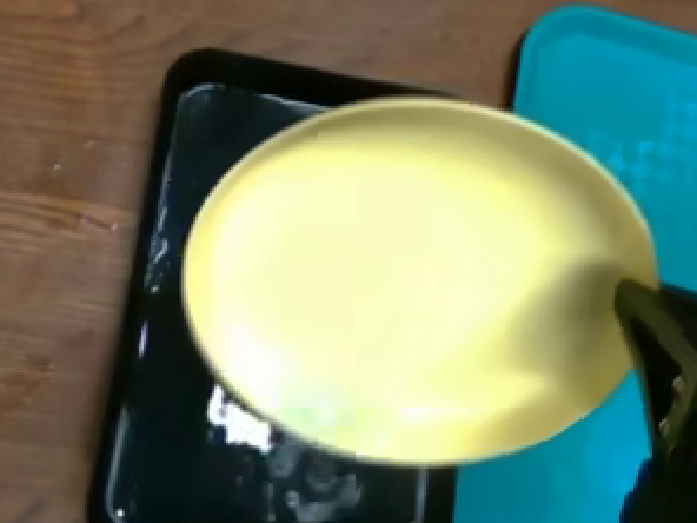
The depth of point column 267, row 328 is 31.8 cm.
A string stretched from point column 161, row 206 to the black tray seen at column 274, row 510 would measure 18.1 cm.
As the crow flies, point column 354, row 389 to point column 85, row 182 is 21.1 cm.
In this image, the depth of point column 354, row 389 is roughly 33.5 cm.
The black tray seen at column 274, row 510 sits 42.4 cm from the camera.
Looking through the camera, point column 1, row 227 is about 42.6 cm away.
From the lens, point column 469, row 446 is about 34.6 cm away.
